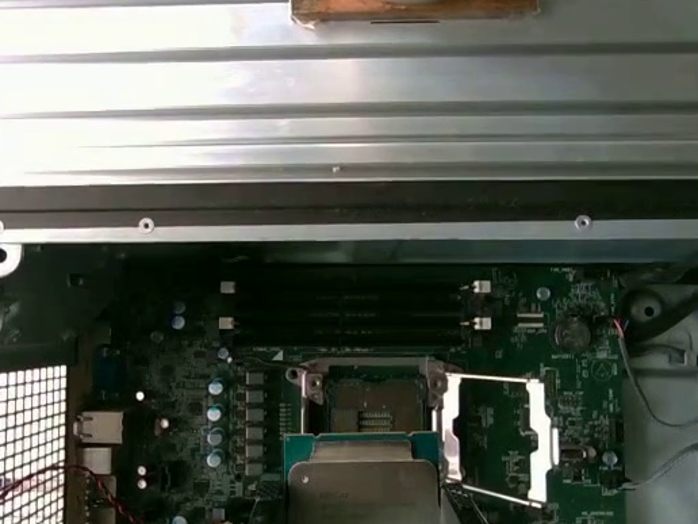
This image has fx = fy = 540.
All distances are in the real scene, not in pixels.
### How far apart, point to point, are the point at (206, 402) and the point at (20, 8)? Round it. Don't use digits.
thirty centimetres

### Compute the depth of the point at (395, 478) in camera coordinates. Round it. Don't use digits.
fifteen centimetres

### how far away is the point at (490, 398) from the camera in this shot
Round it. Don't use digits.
thirty-one centimetres

